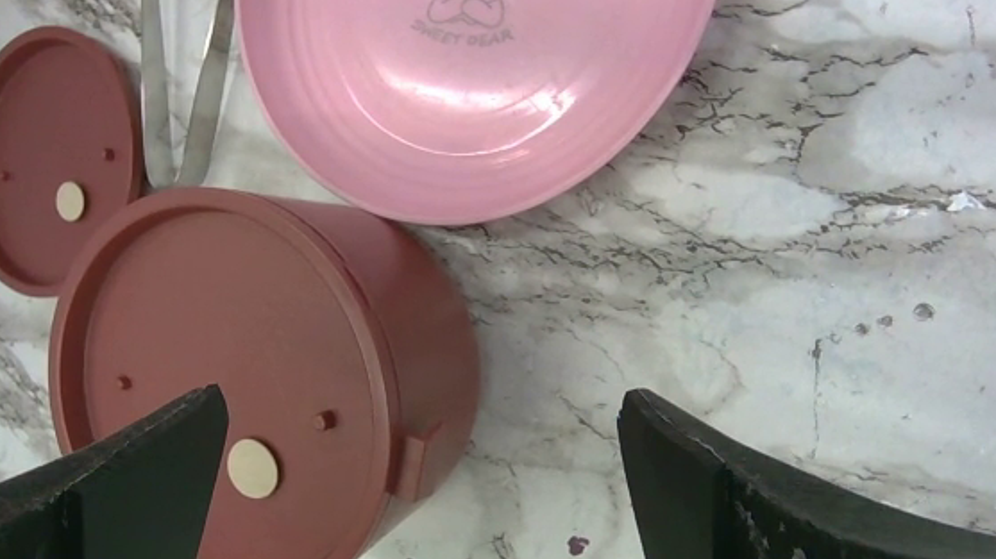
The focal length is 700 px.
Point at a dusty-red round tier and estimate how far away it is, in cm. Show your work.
Pixel: (331, 333)
Opposite edges: (125, 209), (392, 525)
Size in pixels = √((392 - 125)² + (525 - 209)²) = 414 px
Real size ≈ 14.1 cm
Depth = focal length × real size / size in pixels = 700 × 14.1 / 414 = 23.8 cm
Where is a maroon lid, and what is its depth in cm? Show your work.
Pixel: (50, 145)
Opposite edges: (51, 27), (51, 293)
Size in pixels = 293 - 27 = 266 px
Real size ≈ 14.2 cm
Depth = focal length × real size / size in pixels = 700 × 14.2 / 266 = 37.4 cm
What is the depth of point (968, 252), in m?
0.230
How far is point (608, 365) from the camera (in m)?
0.280
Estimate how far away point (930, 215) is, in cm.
23.3
